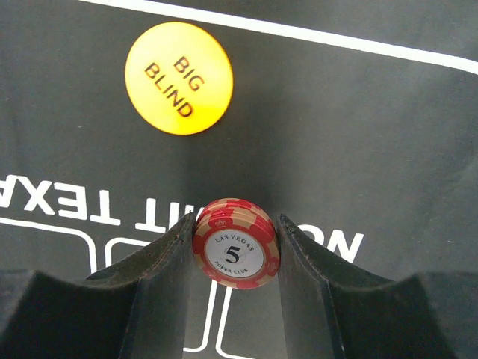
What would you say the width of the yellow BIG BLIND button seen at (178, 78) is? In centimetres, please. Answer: roughly 5 cm
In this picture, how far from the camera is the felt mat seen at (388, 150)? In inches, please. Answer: Roughly 6 in.
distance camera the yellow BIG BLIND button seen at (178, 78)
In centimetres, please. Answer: Estimated at 13 cm.
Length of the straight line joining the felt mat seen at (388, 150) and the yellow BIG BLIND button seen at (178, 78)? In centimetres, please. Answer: It's about 11 cm.
